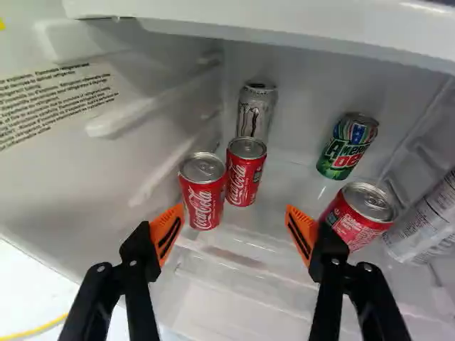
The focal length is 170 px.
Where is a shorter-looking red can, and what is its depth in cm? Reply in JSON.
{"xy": [360, 212], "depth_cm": 16.9}
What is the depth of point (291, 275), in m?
0.21
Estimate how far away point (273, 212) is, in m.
0.47
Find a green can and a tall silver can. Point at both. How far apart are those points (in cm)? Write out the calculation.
Green can: at (356, 131), depth ≈ 27.8 cm
Tall silver can: at (258, 97), depth ≈ 26.8 cm
Gap across the image ≈ 17.1 cm
Depth gap = 27.8 - 26.8 = 1.0 cm
Distance = √(gap across the image² + depth gap²) = √(17.1² + 1.0²) = 17.1 cm
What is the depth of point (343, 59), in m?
0.28
